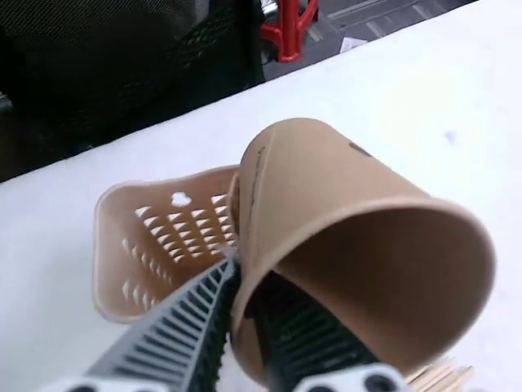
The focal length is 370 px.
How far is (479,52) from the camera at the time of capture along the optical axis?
39.8cm

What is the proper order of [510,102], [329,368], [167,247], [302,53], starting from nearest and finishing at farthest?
[329,368], [167,247], [510,102], [302,53]

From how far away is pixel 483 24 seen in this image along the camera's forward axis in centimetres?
41.3

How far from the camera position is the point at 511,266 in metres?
0.312

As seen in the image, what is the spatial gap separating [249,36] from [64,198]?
0.396 m

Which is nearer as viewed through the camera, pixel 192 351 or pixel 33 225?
pixel 192 351

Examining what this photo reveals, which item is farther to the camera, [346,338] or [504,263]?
[504,263]

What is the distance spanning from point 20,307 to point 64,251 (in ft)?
0.191

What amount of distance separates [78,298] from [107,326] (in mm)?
37

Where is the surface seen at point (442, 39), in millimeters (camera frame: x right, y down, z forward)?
(208, -165, 406)

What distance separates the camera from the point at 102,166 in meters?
0.370

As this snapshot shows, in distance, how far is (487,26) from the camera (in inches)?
16.22

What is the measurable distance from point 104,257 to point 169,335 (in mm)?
109

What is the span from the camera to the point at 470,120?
0.365m

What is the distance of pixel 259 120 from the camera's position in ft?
1.254

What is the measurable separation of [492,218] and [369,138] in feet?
0.419

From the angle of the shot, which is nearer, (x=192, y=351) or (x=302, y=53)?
(x=192, y=351)

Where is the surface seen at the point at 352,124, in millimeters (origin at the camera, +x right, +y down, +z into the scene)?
(100, -66, 370)

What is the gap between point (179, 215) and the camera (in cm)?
24.4

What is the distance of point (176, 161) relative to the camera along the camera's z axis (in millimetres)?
369

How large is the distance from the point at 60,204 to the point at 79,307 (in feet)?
0.333

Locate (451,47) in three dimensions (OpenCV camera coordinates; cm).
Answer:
(21.5, -15.6, 40.3)

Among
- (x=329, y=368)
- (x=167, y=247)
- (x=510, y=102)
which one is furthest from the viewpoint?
(x=510, y=102)
